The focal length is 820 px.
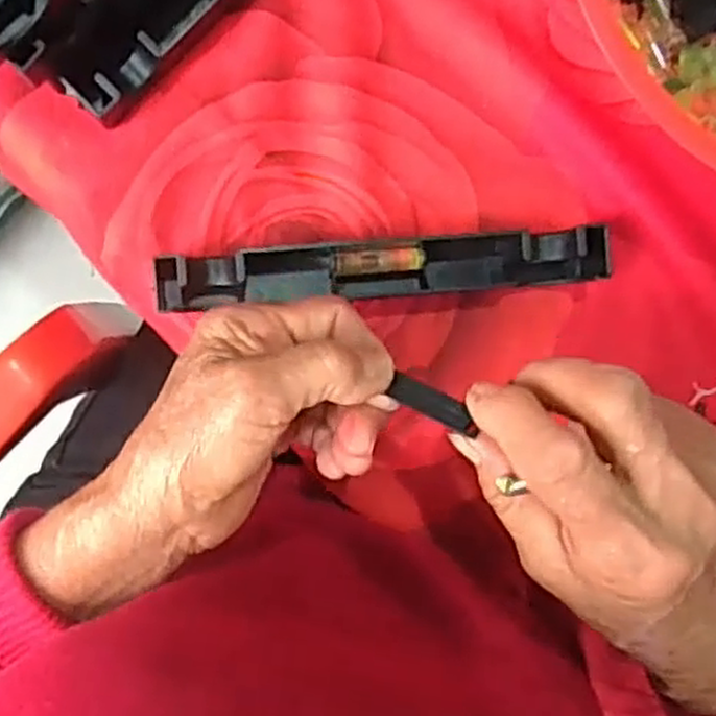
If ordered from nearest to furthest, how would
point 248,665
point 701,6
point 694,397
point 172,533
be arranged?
1. point 248,665
2. point 172,533
3. point 701,6
4. point 694,397

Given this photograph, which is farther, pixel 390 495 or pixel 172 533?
pixel 390 495

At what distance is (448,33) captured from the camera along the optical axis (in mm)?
379

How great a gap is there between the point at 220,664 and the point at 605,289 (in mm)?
251

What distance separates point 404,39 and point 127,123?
13.0 cm

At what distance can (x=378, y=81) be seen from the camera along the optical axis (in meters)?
0.373

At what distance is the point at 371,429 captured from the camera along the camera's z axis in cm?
29.2

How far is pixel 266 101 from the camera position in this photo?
0.364m

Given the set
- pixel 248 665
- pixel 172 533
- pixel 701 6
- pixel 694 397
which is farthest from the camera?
pixel 694 397

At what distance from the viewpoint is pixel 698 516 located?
24.5cm

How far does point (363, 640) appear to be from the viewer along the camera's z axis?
27.0 cm

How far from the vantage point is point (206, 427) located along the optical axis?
0.261 m

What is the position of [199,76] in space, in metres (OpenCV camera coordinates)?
(-0.069, -0.123, 0.359)

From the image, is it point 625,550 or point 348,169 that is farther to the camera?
point 348,169

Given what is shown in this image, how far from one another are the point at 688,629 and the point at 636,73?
20.2 cm

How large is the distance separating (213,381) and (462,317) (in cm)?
15.7

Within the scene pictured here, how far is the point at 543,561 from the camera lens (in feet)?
0.907

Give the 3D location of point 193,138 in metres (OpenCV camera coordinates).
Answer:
(-0.073, -0.096, 0.360)

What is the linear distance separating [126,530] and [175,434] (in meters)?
0.038

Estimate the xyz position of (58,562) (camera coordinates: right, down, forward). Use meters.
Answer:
(-0.102, 0.069, 0.271)

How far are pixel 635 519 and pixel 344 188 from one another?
0.199m

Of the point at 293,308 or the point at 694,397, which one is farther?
the point at 694,397

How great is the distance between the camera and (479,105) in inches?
15.04
